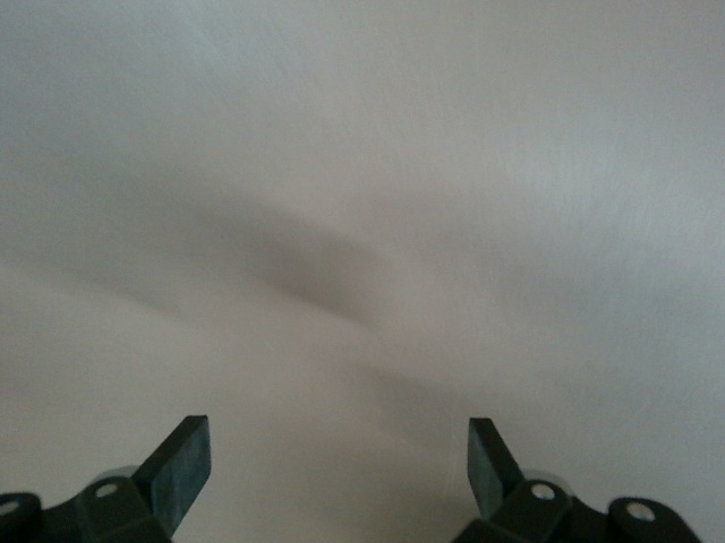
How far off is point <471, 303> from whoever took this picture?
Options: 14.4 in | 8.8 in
8.8 in

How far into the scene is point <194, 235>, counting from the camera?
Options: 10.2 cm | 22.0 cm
22.0 cm

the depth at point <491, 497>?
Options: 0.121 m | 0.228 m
0.121 m

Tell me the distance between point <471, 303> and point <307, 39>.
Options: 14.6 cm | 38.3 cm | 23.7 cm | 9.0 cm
14.6 cm

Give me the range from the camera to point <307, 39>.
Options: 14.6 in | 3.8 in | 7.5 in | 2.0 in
7.5 in

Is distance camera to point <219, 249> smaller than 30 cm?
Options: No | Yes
Yes

